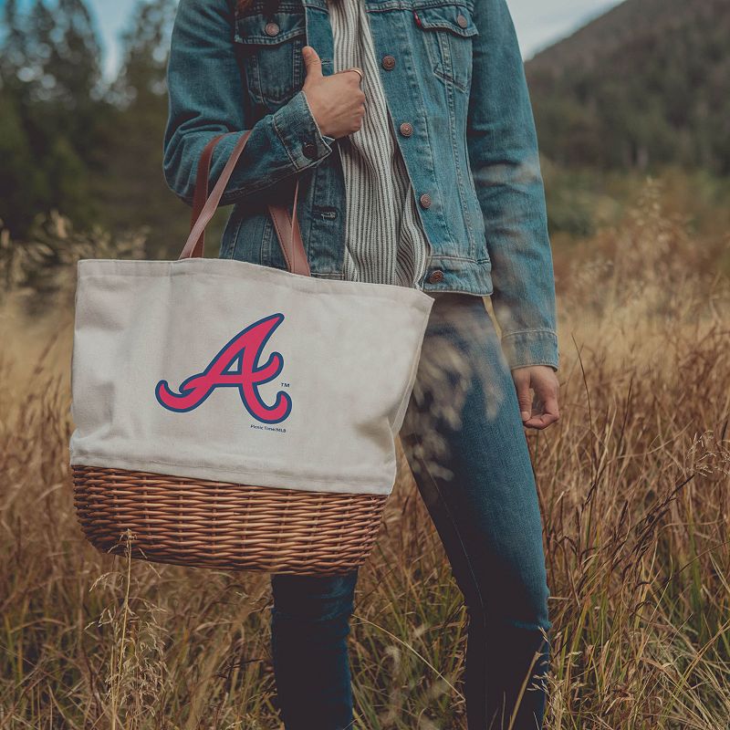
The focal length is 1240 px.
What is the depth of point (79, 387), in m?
1.60
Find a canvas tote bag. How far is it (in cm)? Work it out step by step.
Pixel: (237, 402)
Endpoints: (73, 388), (401, 421)
Span in the image = √((401 − 73)² + (421 − 388)²) = 330 px
Actual span ≈ 41.5 cm
Distance = focal length × actual span / span in the image = 1240 × 41.5 / 330 = 155.9 cm
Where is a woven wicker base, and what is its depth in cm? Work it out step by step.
Pixel: (224, 521)
Endpoints: (77, 507), (372, 537)
Span in the image = √((372 − 77)² + (537 − 507)²) = 297 px
Actual span ≈ 37.0 cm
Distance = focal length × actual span / span in the image = 1240 × 37.0 / 297 = 154.5 cm
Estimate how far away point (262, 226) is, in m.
1.74
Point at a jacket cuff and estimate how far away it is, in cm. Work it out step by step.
Pixel: (300, 132)
Endpoints: (288, 101), (313, 163)
Span in the image = √((313 − 288)² + (163 − 101)²) = 67 px
Actual span ≈ 8.9 cm
Distance = focal length × actual span / span in the image = 1240 × 8.9 / 67 = 164.7 cm
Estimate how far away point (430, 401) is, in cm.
173.3
